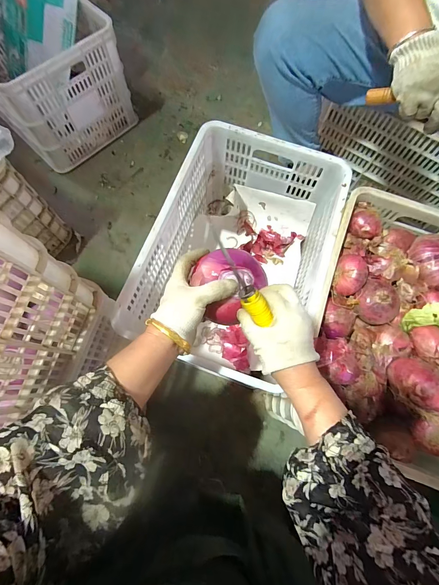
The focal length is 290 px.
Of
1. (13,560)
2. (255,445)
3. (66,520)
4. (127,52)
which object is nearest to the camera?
(13,560)

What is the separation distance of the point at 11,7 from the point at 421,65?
3.960 ft

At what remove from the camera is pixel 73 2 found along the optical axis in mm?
805

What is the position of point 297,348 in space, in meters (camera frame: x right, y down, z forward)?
(0.086, 0.062, 0.318)

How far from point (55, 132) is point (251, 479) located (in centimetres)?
108.4

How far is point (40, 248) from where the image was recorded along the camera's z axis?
0.361 meters

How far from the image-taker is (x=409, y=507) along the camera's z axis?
270 millimetres

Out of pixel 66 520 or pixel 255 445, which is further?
pixel 255 445

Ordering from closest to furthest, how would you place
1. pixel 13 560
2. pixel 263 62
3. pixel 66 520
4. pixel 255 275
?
pixel 13 560, pixel 66 520, pixel 255 275, pixel 263 62

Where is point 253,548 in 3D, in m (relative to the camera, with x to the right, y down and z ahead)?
(0.046, 0.348, 0.394)

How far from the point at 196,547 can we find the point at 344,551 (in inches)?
8.02

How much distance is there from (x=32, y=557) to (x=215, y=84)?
134.4cm

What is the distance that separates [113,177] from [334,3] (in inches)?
28.78

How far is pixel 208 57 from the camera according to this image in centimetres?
115.4

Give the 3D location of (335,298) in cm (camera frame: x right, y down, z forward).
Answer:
(23.3, 1.1, 58.3)

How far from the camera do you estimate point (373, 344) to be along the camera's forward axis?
58.0cm

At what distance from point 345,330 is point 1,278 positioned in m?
0.547

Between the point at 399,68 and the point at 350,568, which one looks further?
the point at 399,68

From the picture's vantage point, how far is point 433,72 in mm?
423

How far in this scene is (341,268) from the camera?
582 millimetres

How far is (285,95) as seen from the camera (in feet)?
1.995

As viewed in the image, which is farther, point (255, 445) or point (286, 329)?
point (255, 445)

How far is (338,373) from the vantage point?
0.508m
